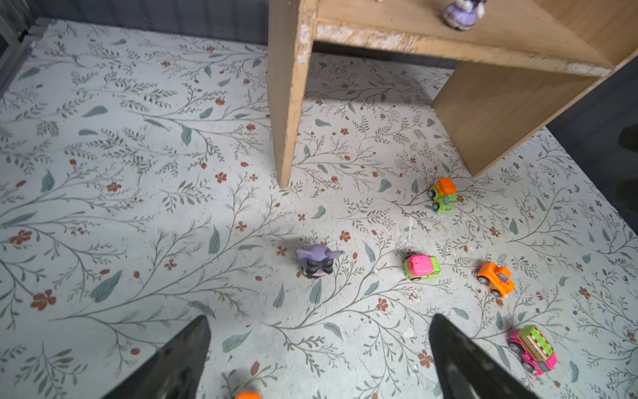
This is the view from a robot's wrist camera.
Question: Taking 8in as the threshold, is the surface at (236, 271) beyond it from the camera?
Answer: yes

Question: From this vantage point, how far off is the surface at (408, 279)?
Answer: 317mm

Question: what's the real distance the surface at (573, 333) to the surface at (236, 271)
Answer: 495mm

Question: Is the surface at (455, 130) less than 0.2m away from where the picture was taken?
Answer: no

